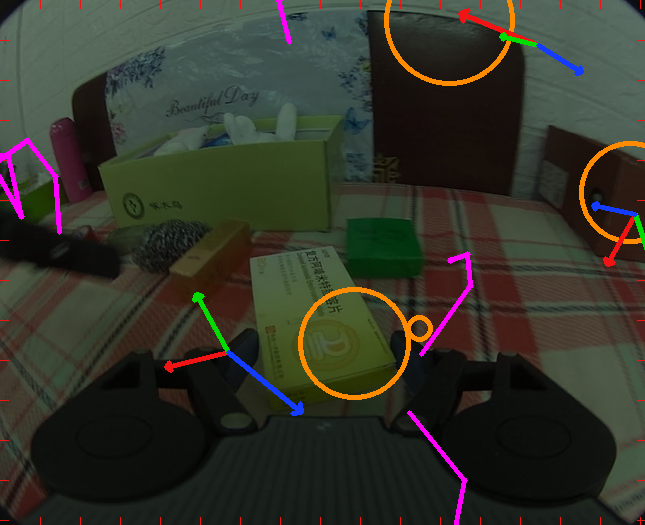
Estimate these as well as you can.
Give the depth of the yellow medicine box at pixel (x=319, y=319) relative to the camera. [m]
0.142
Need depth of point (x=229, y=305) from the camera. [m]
0.209
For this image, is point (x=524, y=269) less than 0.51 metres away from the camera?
Yes.
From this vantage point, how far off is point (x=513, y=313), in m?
0.183
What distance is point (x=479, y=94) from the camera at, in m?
0.303
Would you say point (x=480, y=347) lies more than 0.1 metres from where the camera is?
Yes.
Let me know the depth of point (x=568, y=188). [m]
0.268
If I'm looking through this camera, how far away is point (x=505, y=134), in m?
0.321
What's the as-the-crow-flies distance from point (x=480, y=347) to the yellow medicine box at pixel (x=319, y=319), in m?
0.107
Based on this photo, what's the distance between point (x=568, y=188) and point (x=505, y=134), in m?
0.112
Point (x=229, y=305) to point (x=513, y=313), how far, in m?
0.207
